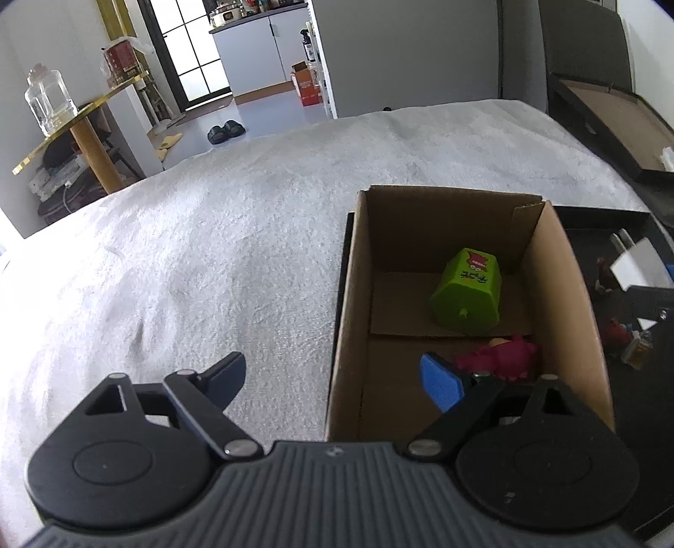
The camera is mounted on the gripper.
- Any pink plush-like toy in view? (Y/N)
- Y
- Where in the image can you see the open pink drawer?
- not in frame
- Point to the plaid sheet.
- not in the image
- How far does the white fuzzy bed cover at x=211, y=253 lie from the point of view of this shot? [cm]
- 38.7 centimeters
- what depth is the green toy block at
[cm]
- 21.1 centimeters
